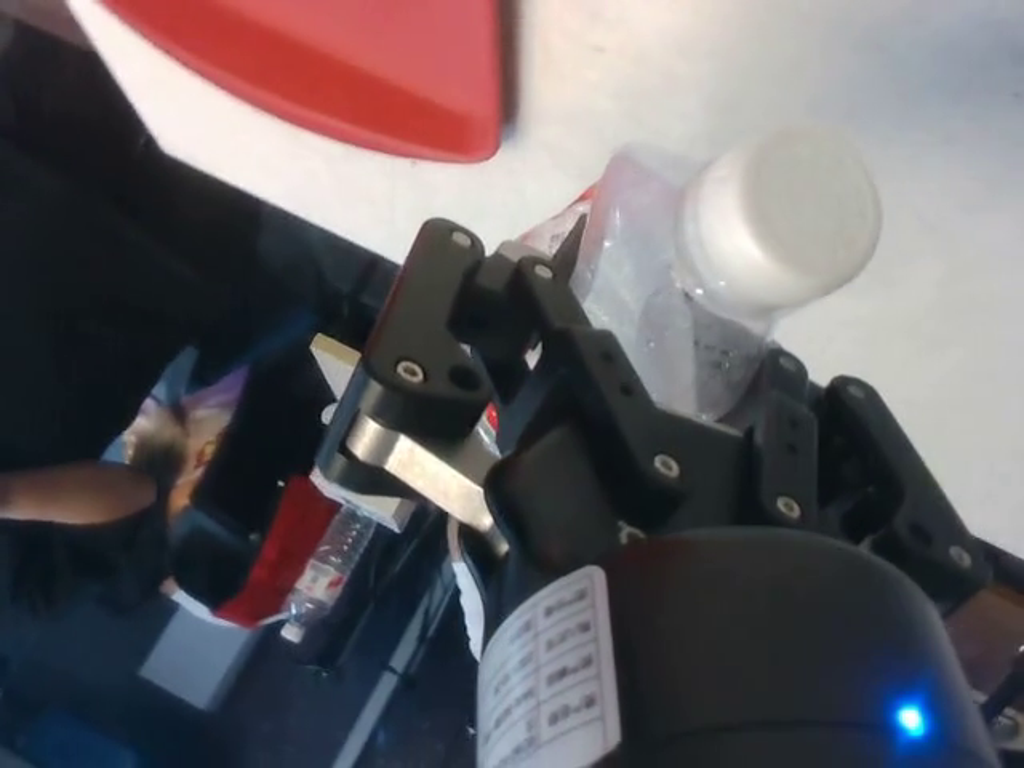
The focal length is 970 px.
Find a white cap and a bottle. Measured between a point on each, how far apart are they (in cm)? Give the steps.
White cap: at (293, 632), depth: about 155.7 cm
Bottle: at (343, 544), depth: about 157.8 cm
Gap in the image plane: about 15.5 cm
Depth gap = 157.8 - 155.7 = 2.1 cm
Total distance = sqrt(gap in the image plane^2 + depth gap^2) = sqrt(15.5^2 + 2.1^2) = 15.6 cm
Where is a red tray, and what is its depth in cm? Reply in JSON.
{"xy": [389, 76], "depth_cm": 47.1}
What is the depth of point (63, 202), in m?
1.21
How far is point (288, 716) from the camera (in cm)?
526.5
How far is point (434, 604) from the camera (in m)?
5.07
